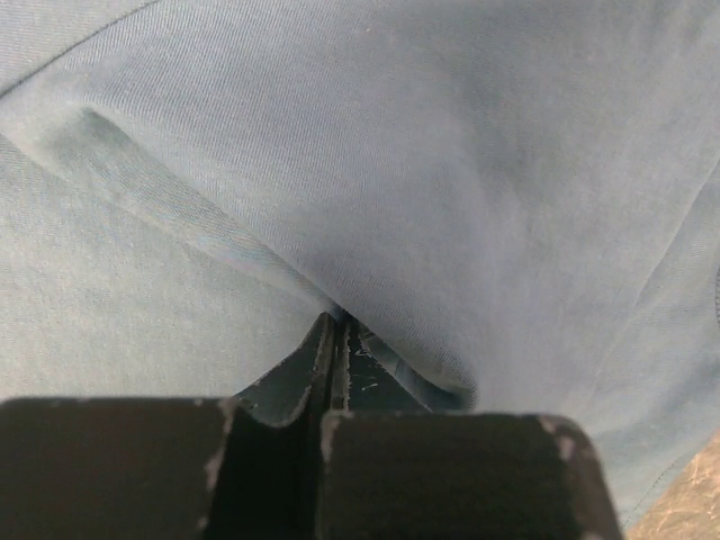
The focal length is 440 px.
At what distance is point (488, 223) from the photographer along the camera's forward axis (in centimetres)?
14.2

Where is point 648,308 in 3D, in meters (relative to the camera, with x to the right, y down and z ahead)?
(0.115, 0.014, 0.172)

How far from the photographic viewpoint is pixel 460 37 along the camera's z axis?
12.3cm

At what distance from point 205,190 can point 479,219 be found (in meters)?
0.08

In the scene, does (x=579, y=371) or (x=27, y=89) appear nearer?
(x=27, y=89)

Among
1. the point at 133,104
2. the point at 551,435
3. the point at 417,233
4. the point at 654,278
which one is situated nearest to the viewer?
the point at 551,435

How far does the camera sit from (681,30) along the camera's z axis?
0.438 feet

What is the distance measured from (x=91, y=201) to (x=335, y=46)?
8.1cm

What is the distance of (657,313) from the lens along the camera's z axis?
0.572ft

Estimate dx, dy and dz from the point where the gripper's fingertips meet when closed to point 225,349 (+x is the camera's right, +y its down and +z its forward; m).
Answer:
(-0.039, 0.008, 0.001)

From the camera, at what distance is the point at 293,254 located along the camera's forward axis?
0.408 feet

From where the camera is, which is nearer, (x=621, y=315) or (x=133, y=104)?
(x=133, y=104)

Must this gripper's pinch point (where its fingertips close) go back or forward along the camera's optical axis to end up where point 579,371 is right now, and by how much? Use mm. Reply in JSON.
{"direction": "forward", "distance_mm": 25}

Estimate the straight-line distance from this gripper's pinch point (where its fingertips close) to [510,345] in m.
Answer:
0.06

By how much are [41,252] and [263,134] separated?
75mm

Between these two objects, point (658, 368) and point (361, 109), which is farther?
point (658, 368)

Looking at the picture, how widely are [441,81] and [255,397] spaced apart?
0.327 feet

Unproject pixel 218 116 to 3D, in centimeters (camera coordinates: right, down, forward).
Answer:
(-3.5, -4.0, 11.1)

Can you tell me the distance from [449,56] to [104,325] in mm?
133

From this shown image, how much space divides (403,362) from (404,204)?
50mm

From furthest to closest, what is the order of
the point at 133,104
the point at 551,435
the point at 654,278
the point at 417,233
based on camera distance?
the point at 654,278 > the point at 417,233 > the point at 133,104 > the point at 551,435

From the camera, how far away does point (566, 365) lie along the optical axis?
171 millimetres

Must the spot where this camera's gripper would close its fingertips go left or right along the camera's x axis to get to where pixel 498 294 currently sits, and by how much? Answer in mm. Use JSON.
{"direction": "right", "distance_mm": 54}

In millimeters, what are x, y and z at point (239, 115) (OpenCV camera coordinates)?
(-31, -40, 112)

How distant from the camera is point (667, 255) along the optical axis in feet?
0.54

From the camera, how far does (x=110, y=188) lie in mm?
120

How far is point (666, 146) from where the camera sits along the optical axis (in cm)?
14.8
